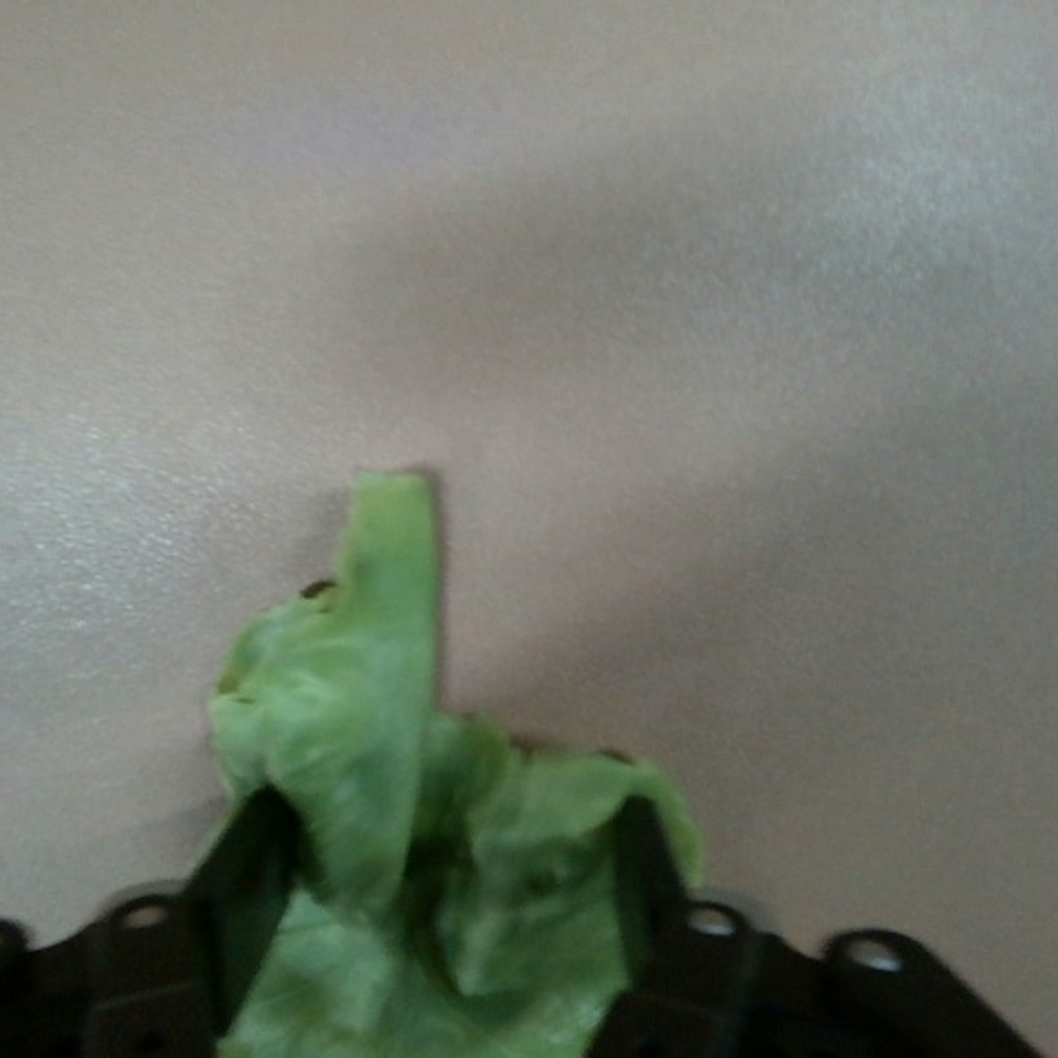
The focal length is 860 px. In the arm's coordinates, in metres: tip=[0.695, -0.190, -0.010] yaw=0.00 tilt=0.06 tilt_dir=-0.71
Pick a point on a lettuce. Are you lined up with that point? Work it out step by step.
Lettuce: pixel (448, 926)
Where the gripper would land: (453, 861)
Gap right in the image ≈ 0.000 m
Gap up in the image ≈ 0.001 m
Image right, in the arm's axes = (cos(yaw), sin(yaw)) = (cos(0.00), sin(0.00)) = (1.000, 0.000)
Image up, in the arm's axes = (-sin(yaw), cos(yaw)) = (0.000, 1.000)
Move = gap right · image right + gap up · image up = 0.000 · (1.000, 0.000) + 0.001 · (0.000, 1.000) = (0.000, 0.001) m
New position = tip + move = (0.695, -0.190) + (0.000, 0.001) = (0.695, -0.189) m
Distance to move = √(0.000² + 0.001²) = 0.001 m
Lined up (within 0.02 m)? 0.001 < 0.02, so yes
